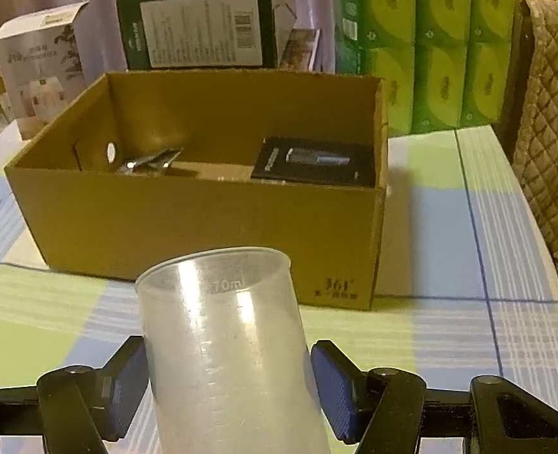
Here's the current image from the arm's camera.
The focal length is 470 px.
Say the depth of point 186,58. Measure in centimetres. 58.7 centimetres
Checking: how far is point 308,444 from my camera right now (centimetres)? 11.8 centimetres
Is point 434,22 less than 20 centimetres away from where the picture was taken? nope
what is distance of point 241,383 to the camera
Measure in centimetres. 12.1 centimetres
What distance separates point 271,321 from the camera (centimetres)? 13.2 centimetres
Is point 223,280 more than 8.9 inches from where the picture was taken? nope
